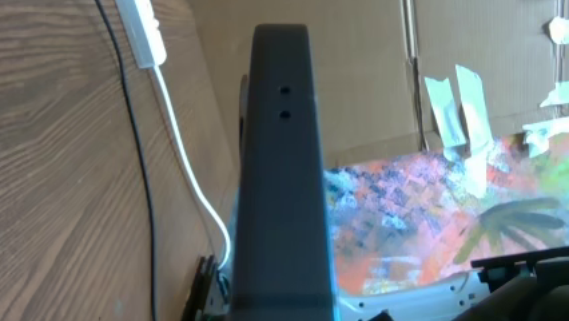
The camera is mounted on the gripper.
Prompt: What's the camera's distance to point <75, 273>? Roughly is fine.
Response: Approx. 33 centimetres.

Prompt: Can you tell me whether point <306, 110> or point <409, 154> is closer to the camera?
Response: Point <306, 110>.

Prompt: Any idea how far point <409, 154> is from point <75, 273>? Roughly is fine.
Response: Approx. 85 centimetres.

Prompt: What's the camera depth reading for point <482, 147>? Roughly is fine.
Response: Approx. 104 centimetres.

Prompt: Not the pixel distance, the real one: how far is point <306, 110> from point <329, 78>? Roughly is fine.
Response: Approx. 90 centimetres.

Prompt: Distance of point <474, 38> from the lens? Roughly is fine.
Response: Approx. 95 centimetres.

